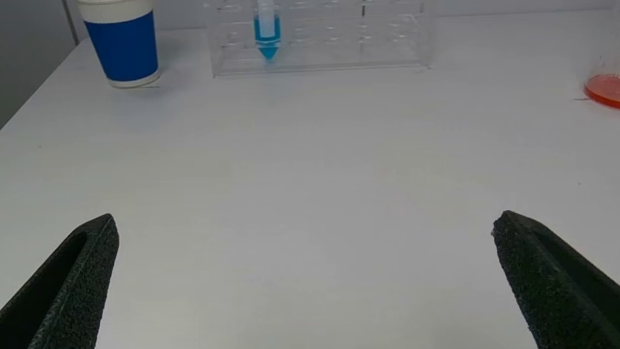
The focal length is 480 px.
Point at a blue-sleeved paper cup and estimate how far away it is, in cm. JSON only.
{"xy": [119, 17], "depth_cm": 46.4}
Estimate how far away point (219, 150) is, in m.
0.410
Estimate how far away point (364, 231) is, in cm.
32.1
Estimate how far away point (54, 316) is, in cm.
8.6
